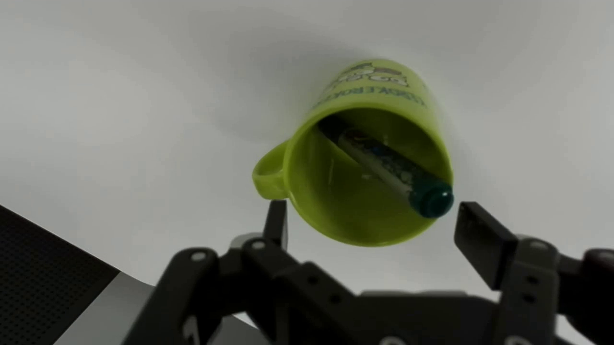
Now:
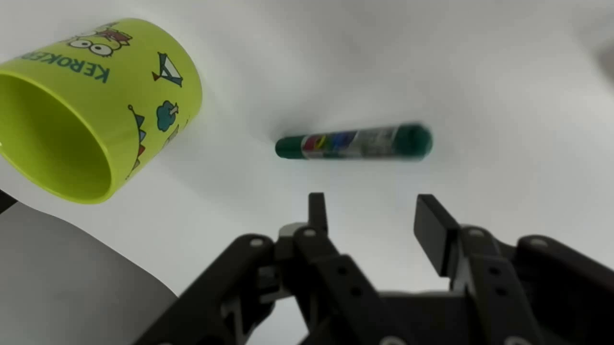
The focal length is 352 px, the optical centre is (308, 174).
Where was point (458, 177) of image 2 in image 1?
out of view
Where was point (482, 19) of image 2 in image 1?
out of view
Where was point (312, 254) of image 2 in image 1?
on the gripper
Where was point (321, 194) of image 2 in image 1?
moved
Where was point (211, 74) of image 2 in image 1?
hidden
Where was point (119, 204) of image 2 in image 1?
hidden
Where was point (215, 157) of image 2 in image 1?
hidden
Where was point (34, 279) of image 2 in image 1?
out of view
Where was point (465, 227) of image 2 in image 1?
on the gripper
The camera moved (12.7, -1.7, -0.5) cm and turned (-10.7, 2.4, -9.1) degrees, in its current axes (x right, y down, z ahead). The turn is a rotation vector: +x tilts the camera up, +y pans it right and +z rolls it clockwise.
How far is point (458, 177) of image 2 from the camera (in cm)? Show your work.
In image 1: out of view, so can't triangulate
Depth by eye ≈ 23.9 cm
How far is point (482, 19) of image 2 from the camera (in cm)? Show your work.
In image 1: out of view, so can't triangulate
Depth by eye ≈ 17.8 cm
